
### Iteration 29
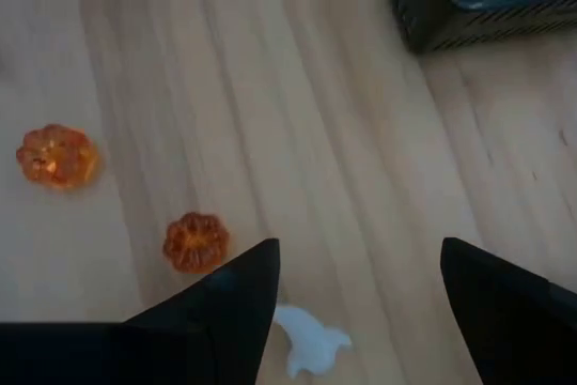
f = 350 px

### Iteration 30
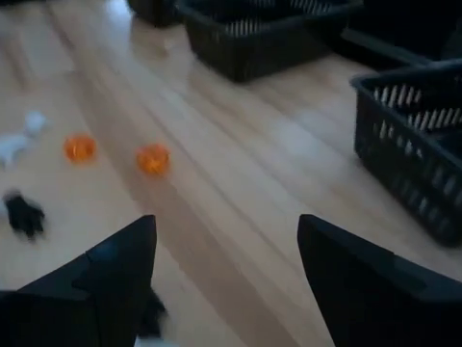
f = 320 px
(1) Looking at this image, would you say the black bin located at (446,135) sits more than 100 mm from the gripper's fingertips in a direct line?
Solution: Yes
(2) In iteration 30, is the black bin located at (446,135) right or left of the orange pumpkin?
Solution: Right
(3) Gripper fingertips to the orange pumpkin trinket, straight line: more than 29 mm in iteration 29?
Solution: Yes
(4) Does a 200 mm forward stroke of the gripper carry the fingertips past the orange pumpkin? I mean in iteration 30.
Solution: Yes
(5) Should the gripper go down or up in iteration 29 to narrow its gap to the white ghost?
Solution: Down
